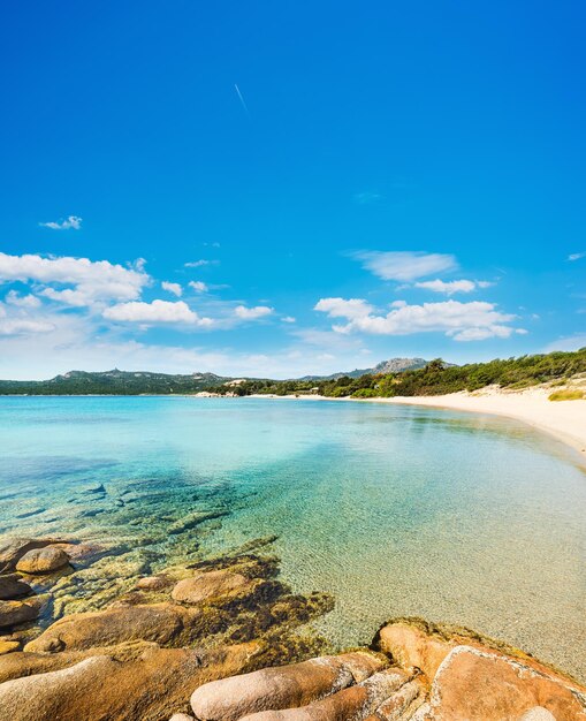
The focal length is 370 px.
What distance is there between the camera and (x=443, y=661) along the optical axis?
13.2ft

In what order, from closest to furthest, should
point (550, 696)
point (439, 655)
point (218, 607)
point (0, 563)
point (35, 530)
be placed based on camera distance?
point (550, 696), point (439, 655), point (218, 607), point (0, 563), point (35, 530)

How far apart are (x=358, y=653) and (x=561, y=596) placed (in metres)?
4.32

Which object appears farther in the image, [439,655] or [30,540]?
[30,540]

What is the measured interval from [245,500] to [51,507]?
254 inches

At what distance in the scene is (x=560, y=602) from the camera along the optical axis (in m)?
6.28

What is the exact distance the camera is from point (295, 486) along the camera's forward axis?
14867mm

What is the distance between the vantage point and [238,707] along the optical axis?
3.35 meters

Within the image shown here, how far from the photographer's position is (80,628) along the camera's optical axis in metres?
4.96

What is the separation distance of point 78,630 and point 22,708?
2.01m

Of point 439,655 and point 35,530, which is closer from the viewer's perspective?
point 439,655

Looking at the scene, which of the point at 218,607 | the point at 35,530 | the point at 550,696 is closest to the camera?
the point at 550,696

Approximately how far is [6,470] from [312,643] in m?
19.7

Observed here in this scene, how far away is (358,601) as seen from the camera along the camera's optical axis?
6492 mm

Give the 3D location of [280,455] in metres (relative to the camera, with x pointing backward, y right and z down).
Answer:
(-22.02, -0.75, 5.60)

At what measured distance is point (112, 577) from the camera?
7.31 metres

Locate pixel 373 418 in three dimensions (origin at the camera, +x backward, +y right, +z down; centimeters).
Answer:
(-4703, 1014, 732)

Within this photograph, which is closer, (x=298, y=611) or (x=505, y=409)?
(x=298, y=611)

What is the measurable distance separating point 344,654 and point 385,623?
5.18ft

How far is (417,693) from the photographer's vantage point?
149 inches

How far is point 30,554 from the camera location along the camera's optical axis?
25.1 feet

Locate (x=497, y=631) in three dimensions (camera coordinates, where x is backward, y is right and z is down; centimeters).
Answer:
(-557, 305, 404)

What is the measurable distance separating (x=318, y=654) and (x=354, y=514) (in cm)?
636
